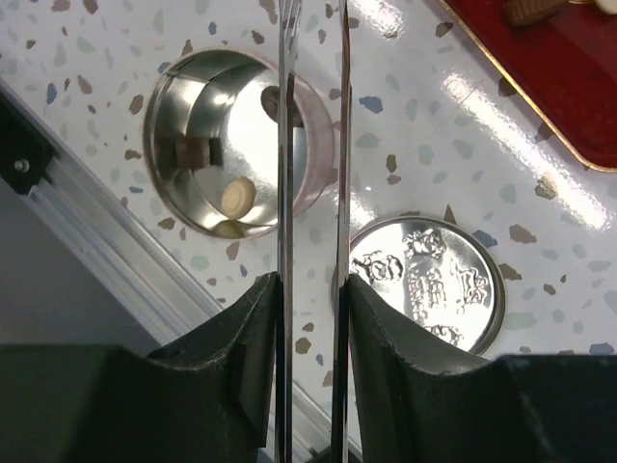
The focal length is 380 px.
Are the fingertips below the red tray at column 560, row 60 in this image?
Yes.
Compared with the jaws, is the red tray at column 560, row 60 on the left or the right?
Right.
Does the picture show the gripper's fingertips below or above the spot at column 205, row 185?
Below.
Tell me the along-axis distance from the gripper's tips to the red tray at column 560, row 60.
Approximately 167 mm.
